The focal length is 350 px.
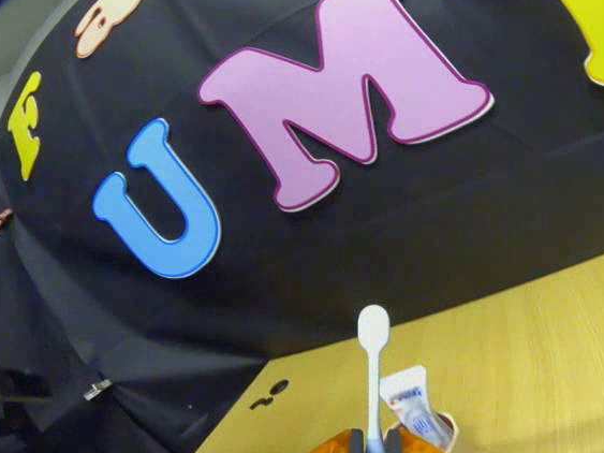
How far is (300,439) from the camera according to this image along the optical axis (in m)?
0.440

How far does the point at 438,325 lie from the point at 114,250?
2.365ft

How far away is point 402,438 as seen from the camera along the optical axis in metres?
0.106

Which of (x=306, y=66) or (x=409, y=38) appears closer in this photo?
(x=409, y=38)

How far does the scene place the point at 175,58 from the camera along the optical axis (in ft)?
1.685

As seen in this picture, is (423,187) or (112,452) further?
(112,452)

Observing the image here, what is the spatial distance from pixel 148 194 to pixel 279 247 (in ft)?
0.973

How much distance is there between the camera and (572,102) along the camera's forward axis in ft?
1.044

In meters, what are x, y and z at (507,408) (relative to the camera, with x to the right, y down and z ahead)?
(0.216, 0.218, 0.270)

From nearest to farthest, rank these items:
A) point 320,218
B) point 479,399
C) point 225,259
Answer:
point 479,399 → point 320,218 → point 225,259

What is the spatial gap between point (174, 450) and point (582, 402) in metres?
1.101

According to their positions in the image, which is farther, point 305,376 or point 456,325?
point 305,376

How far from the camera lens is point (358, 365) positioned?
1.834ft

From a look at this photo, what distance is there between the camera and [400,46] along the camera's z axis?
1.264ft

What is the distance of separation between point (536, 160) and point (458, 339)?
1.057 feet

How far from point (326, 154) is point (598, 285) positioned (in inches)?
17.60

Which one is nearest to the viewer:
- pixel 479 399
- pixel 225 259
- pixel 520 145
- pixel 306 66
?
pixel 479 399

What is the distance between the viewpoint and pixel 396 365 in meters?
0.493

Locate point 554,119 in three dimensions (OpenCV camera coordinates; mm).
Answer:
(310, -177, 340)

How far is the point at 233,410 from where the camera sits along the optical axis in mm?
678

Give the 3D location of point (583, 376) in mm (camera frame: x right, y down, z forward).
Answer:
(290, 169, 236)

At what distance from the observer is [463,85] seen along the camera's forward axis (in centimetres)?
37.4

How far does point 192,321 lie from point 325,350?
12.42 inches
